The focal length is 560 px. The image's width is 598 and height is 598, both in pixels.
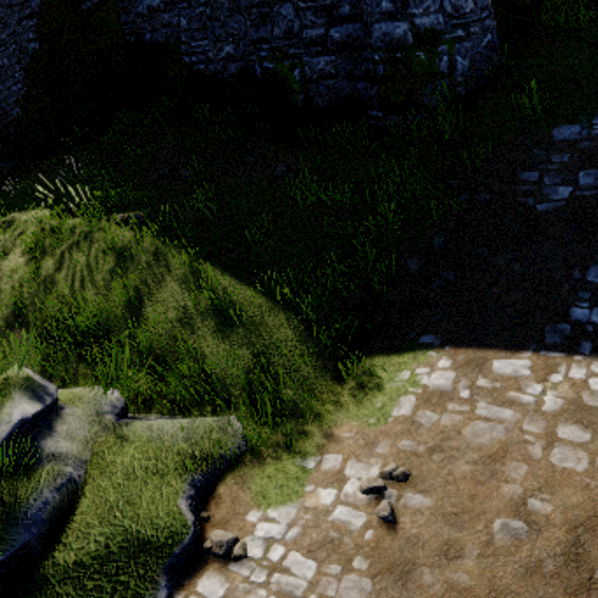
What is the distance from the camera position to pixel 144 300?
30.5ft

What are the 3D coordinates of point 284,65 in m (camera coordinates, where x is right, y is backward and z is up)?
(-0.36, -12.80, 5.34)

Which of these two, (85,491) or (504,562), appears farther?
(85,491)

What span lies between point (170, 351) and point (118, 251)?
2.81 meters

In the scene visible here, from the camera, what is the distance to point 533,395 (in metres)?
6.43

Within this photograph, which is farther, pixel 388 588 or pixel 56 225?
pixel 56 225

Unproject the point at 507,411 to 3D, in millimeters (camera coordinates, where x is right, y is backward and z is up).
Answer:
(2273, -6344, -1233)

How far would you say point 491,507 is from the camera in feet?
18.0

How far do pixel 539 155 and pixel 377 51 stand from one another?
4.07 metres

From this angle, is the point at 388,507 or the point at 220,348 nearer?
the point at 388,507

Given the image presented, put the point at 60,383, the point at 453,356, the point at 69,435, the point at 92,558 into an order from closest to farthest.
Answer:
the point at 92,558, the point at 69,435, the point at 453,356, the point at 60,383

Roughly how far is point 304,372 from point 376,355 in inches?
40.5

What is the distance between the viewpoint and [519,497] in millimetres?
5499

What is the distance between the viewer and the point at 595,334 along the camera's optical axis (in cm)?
688

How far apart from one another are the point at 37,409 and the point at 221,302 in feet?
10.8

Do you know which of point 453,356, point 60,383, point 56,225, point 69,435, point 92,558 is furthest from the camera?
point 56,225

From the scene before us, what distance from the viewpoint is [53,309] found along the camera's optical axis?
947 centimetres

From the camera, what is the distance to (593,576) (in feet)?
15.9

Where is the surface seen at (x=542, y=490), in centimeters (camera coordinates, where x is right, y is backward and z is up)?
(230, -550, -181)

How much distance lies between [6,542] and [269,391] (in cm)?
360

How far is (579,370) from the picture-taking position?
6552 mm

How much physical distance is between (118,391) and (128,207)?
5001mm

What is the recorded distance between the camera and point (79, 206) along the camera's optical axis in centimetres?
1255
